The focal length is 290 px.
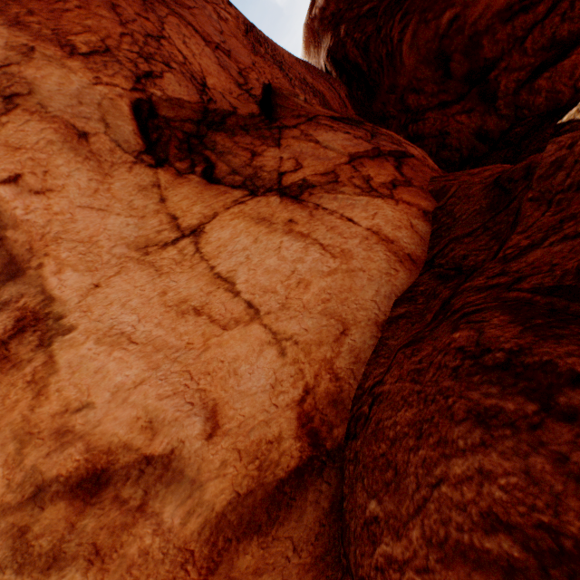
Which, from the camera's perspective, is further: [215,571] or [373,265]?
[373,265]

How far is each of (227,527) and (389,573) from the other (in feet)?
5.54

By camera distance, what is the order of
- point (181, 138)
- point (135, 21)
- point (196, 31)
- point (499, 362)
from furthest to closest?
point (196, 31) > point (135, 21) > point (181, 138) > point (499, 362)

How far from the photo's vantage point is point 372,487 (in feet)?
8.14

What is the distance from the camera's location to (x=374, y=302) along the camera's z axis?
3809 millimetres

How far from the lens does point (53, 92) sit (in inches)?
171

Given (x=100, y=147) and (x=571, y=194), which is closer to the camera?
(x=571, y=194)

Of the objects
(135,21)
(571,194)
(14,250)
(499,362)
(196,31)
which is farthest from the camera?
(196,31)

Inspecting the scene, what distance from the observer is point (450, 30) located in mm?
10469

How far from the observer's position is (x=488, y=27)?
985cm

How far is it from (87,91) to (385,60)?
12.4 m

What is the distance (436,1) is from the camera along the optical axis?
1049 centimetres

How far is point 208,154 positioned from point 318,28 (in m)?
13.3

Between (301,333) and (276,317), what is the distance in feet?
1.20

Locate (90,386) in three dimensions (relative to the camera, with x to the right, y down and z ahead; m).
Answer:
(-2.10, 1.01, 3.04)

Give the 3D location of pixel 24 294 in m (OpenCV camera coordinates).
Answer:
(-3.19, 0.06, 3.48)

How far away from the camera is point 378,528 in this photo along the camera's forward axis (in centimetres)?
230

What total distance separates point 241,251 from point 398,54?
1293cm

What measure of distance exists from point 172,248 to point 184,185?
4.36 feet

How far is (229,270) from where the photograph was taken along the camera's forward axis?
3.83 m

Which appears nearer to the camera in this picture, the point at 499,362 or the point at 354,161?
the point at 499,362

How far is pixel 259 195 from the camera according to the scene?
457cm

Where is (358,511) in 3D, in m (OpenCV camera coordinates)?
(0.64, 2.06, 2.69)
